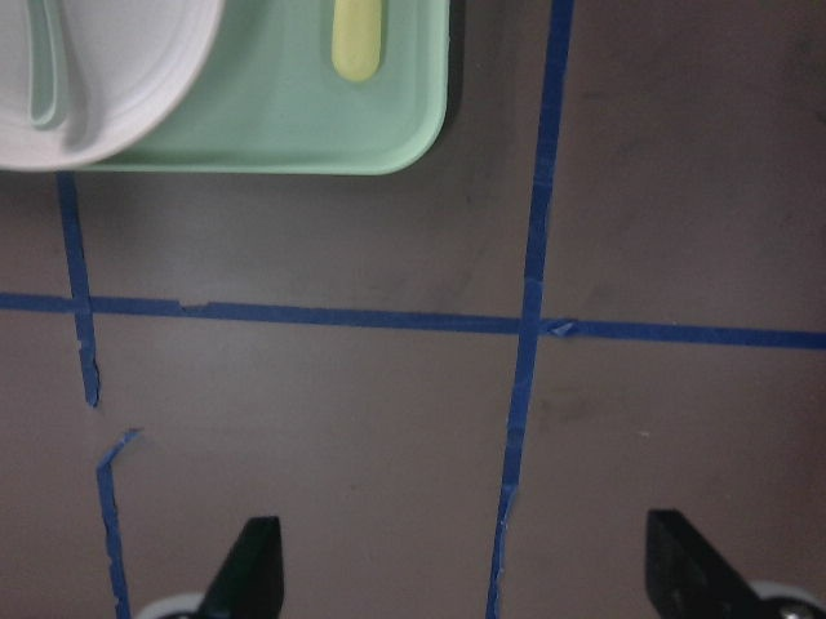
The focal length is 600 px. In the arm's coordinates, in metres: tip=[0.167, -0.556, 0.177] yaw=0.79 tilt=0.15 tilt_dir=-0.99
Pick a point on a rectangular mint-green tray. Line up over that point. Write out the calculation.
Rectangular mint-green tray: pixel (267, 108)
Spot straight below the gripper: (449, 337)
Gap right in the picture: about -0.087 m
Gap up in the picture: about 0.121 m
Picture right, in the arm's axes = (cos(yaw), sin(yaw)) = (cos(0.79), sin(0.79)) = (0.704, 0.710)
Picture up, in the arm's axes = (-sin(yaw), cos(yaw)) = (-0.710, 0.704)
Move = gap right * picture right + gap up * picture up = -0.087 * (0.704, 0.710) + 0.121 * (-0.710, 0.704) = (-0.147, 0.023) m
Goal = tip + move = (0.167, -0.556) + (-0.147, 0.023) = (0.020, -0.533) m
Length of the move = sqrt((-0.147)^2 + 0.023^2) = 0.149 m
Lined up to begin with (within 0.02 m)? 0.149 >= 0.02, so no
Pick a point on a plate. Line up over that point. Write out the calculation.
Plate: pixel (136, 54)
Spot straight below the gripper: (449, 337)
Gap right in the picture: about -0.146 m
Gap up in the picture: about 0.146 m
Picture right, in the arm's axes = (cos(yaw), sin(yaw)) = (cos(0.79), sin(0.79)) = (0.704, 0.710)
Picture up, in the arm's axes = (-sin(yaw), cos(yaw)) = (-0.710, 0.704)
Move = gap right * picture right + gap up * picture up = -0.146 * (0.704, 0.710) + 0.146 * (-0.710, 0.704) = (-0.206, -0.001) m
Goal = tip + move = (0.167, -0.556) + (-0.206, -0.001) = (-0.039, -0.557) m
Length of the move = sqrt((-0.206)^2 + (-0.001)^2) = 0.206 m
Lined up to begin with (within 0.02 m)? 0.206 >= 0.02, so no
